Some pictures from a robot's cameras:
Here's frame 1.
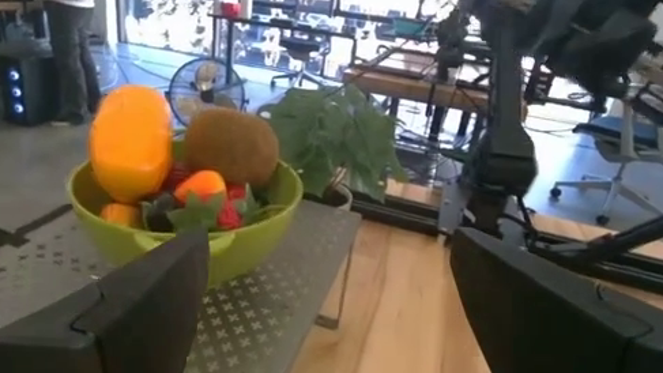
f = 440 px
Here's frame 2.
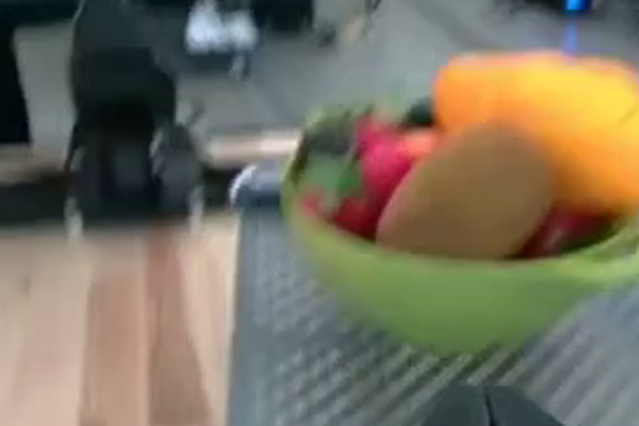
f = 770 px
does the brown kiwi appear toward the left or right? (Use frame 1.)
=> left
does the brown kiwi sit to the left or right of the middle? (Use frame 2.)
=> right
